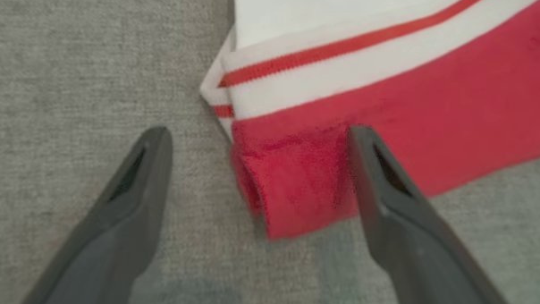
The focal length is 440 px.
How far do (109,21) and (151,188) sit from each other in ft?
0.183

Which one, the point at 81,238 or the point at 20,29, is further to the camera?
the point at 20,29

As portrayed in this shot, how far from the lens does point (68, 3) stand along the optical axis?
11.6cm

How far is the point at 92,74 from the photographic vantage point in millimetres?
113

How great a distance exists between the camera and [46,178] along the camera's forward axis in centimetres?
10.6

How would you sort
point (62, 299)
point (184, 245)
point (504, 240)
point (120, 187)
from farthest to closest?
1. point (504, 240)
2. point (184, 245)
3. point (120, 187)
4. point (62, 299)

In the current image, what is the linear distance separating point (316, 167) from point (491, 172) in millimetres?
59

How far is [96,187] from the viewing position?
108 mm

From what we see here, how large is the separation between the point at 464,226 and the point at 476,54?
2.05 inches

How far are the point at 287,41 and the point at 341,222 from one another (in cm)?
5.1

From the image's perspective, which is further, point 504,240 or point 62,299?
point 504,240

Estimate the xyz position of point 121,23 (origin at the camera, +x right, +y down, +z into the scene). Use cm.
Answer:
(-4.1, -3.6, 11.8)

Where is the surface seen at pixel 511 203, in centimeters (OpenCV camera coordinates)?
(7.4, 1.6, 13.5)

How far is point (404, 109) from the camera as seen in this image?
0.125 m

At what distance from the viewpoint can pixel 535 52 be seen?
0.137 m

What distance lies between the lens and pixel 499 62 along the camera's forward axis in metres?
0.134

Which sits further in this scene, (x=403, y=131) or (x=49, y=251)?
(x=403, y=131)

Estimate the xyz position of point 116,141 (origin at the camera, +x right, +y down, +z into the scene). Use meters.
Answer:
(-0.039, -0.003, 0.111)

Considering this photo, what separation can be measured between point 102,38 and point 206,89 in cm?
3.1

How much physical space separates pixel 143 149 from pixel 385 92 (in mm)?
68

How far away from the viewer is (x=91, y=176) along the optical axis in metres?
0.108

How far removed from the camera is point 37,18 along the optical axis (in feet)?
0.373

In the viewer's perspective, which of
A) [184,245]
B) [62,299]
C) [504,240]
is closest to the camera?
[62,299]
